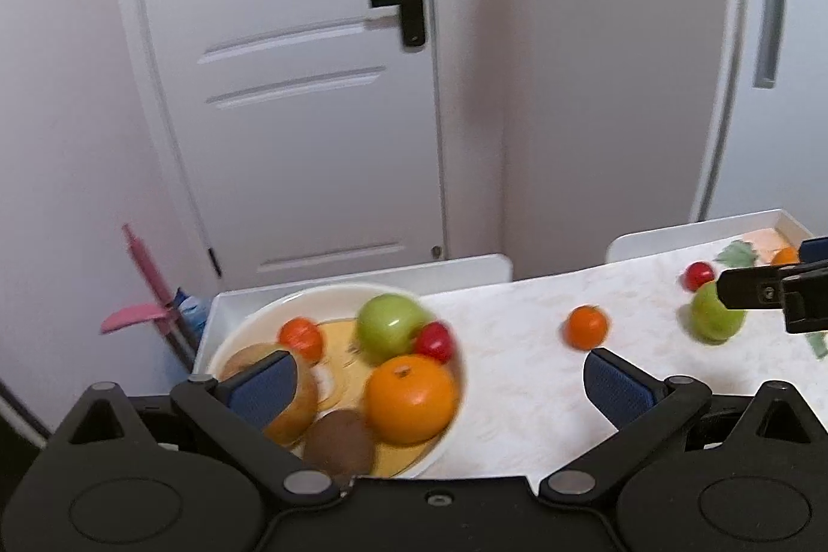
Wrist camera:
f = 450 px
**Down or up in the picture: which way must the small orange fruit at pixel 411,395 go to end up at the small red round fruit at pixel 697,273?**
Up

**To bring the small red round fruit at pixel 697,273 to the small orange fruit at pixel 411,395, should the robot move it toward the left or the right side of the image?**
Left

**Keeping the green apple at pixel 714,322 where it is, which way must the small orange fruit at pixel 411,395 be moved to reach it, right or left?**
Right

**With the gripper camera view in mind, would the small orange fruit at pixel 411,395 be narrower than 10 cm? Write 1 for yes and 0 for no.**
1

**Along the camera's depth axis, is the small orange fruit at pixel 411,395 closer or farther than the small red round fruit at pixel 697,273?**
Closer

